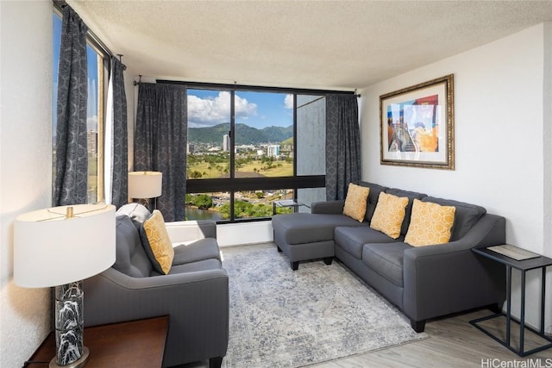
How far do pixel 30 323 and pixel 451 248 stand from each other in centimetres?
284

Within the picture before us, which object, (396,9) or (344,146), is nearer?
(396,9)

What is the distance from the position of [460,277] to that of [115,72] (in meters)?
3.67

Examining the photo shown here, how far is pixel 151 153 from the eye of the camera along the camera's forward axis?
3.85 meters

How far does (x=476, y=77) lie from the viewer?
2.80 m

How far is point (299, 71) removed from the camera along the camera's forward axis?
3594mm

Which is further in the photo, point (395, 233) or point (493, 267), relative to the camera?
point (395, 233)

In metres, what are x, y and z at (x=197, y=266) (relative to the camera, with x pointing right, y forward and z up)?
(-0.64, 2.37, -0.68)

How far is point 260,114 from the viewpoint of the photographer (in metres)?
4.53

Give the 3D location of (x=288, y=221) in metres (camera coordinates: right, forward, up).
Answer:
(0.16, 3.78, -0.49)

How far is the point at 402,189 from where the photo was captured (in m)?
3.88

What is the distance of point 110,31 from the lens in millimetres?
2432

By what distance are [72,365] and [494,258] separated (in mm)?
2755

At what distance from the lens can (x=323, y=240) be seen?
3590mm

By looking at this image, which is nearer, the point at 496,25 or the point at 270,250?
the point at 496,25

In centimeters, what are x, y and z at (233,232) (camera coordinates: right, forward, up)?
(-65, 439, -74)

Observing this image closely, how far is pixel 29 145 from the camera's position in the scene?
58.0 inches

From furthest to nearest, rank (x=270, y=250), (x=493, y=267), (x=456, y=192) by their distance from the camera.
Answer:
(x=270, y=250) → (x=456, y=192) → (x=493, y=267)

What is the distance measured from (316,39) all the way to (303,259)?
2.41m

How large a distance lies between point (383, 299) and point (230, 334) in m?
1.51

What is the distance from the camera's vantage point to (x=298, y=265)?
3.63 m

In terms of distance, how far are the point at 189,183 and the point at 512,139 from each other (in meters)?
3.76

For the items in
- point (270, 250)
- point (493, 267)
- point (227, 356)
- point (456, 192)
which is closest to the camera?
point (227, 356)
